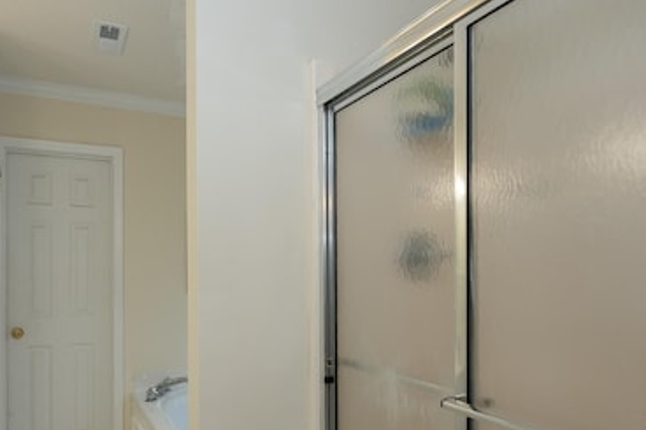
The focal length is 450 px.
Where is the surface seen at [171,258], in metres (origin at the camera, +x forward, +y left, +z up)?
(3.11, 1.09, -0.32)

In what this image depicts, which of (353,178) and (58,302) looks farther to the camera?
(58,302)

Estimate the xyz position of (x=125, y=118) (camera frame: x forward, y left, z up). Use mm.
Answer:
(3094, 1361, 646)

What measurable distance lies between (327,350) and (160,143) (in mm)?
2288

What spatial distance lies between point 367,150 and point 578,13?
0.63 metres

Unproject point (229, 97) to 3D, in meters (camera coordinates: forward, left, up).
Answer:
(1.42, 0.29, 0.35)

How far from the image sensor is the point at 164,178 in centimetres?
316

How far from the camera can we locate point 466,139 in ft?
3.45

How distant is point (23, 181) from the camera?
2.78 m

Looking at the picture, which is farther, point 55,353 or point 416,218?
point 55,353

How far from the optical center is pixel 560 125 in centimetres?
89

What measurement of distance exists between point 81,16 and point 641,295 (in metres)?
2.46

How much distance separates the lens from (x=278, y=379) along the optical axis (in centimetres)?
139

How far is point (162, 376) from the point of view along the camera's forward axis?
9.52 feet

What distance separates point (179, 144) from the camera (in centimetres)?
325

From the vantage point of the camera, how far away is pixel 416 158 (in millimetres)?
1224

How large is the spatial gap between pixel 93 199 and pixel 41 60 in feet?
2.84

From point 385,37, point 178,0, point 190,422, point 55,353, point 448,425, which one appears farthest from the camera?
point 55,353

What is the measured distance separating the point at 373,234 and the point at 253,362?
21.3 inches

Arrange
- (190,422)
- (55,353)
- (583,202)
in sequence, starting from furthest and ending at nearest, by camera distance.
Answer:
1. (55,353)
2. (190,422)
3. (583,202)

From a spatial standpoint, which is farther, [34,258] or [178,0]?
[34,258]

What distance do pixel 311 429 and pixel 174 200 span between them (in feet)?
7.19

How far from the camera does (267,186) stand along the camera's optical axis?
4.77 ft
